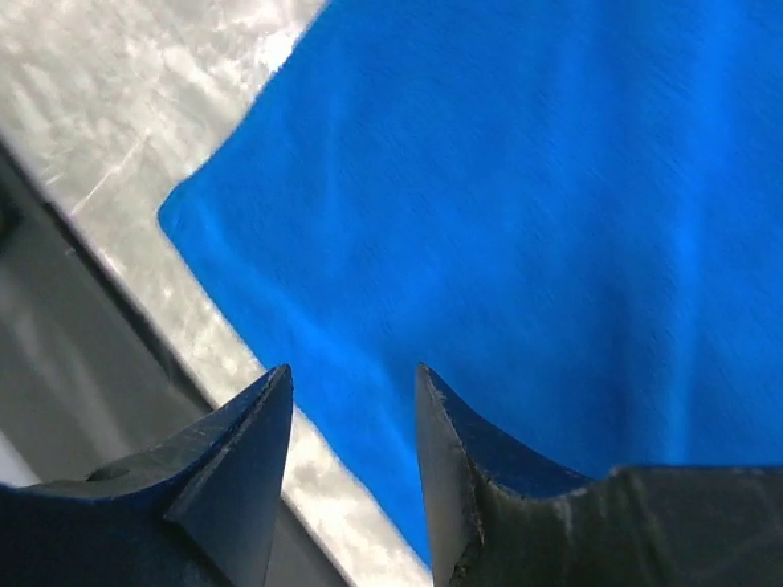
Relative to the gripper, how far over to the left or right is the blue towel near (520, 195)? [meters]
0.054 m to the right.
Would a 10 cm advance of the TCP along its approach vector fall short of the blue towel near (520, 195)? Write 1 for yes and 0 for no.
0
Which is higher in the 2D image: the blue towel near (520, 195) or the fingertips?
The blue towel near (520, 195).
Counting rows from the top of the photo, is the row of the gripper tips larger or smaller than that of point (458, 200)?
Larger.
